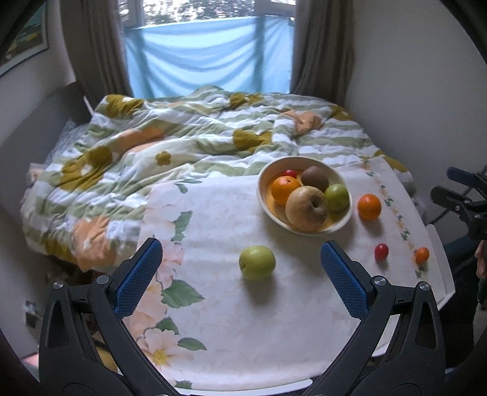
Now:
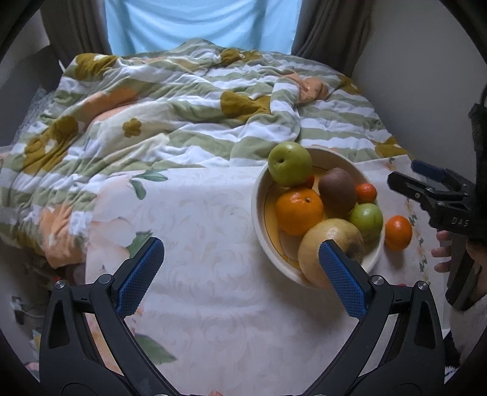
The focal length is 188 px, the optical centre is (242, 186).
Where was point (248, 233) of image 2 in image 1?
[256, 209]
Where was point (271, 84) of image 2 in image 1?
[272, 121]
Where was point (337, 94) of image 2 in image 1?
[329, 123]
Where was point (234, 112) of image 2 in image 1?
[244, 146]
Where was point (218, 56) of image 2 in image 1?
[228, 101]
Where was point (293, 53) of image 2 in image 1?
[290, 91]
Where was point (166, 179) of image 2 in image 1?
[201, 182]
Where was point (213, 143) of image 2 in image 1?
[230, 169]
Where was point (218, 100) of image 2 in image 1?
[230, 137]
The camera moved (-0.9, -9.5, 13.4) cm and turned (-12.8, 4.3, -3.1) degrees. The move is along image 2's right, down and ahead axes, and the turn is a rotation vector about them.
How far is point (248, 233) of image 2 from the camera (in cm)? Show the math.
In image 1: (256, 209)
Lens distortion: small
Corrected for the turn = (256, 209) rotated by (12.8, -4.3, 3.1) degrees = (242, 167)
Parallax in y = 167 - 233 = -66 px
Pixels from centre = 167 - 186 = -19 px
Depth = (focal length · move down - pixels from centre · move ahead) / parallax = (188 · (-9.5) - (-19) · 13.4) / (-66) = (-1786 - (-254.6)) / (-66) = -1531.4 / (-66) = 23.2 cm
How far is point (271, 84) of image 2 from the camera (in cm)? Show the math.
In image 1: (272, 121)
Lens distortion: too large to triangulate
Depth by eye ≈ 68.7 cm
